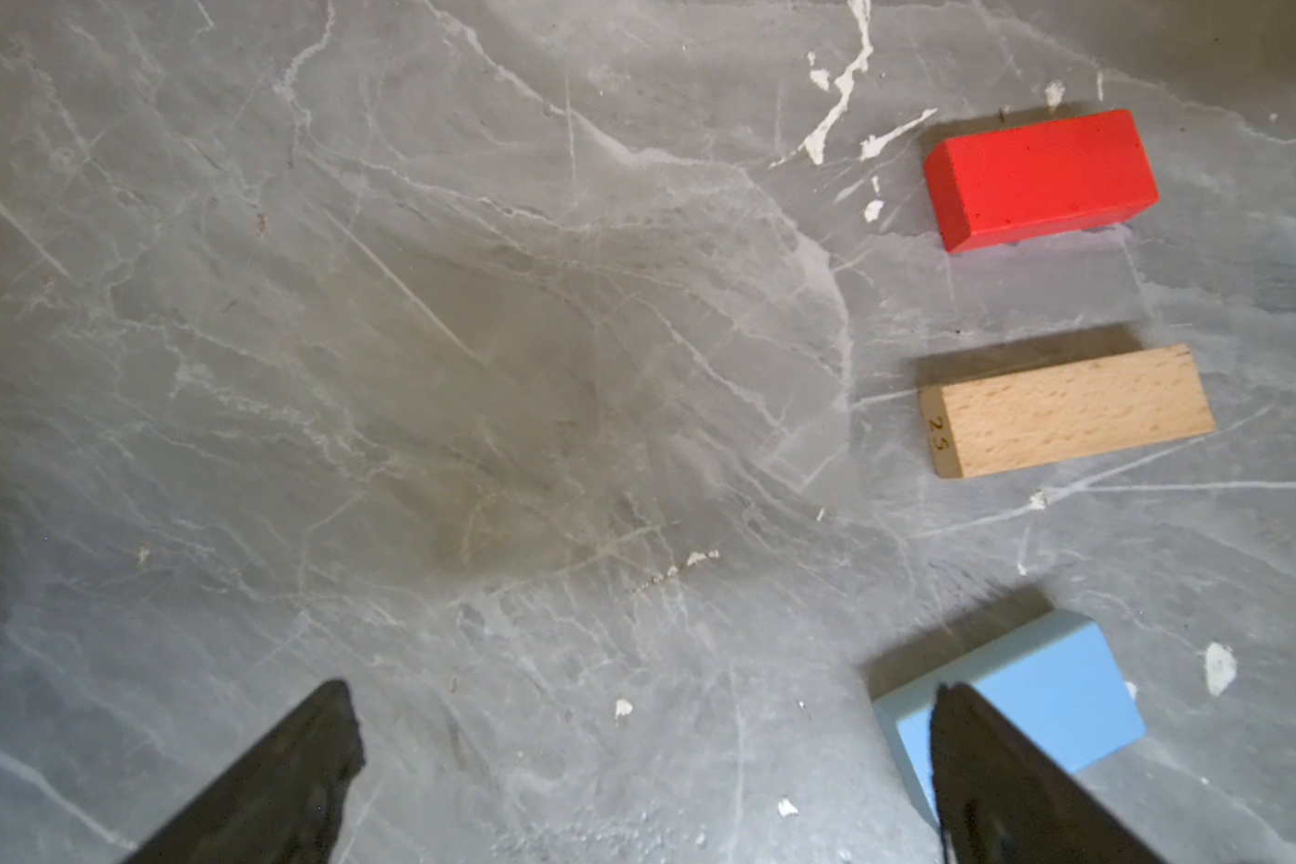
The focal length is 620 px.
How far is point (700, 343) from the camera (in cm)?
18.5
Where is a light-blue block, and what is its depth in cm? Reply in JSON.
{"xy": [1046, 675], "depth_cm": 15.7}
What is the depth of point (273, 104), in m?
0.195
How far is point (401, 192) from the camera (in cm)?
19.1
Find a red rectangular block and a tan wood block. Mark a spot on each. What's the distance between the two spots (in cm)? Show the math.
Red rectangular block: pixel (1064, 174), depth ≈ 18.3 cm
Tan wood block: pixel (1033, 417), depth ≈ 17.0 cm
Gap across the image ≈ 6.9 cm
Depth gap = 18.3 - 17.0 = 1.3 cm
Total distance = sqrt(gap across the image^2 + depth gap^2) = sqrt(6.9^2 + 1.3^2) = 7.0 cm
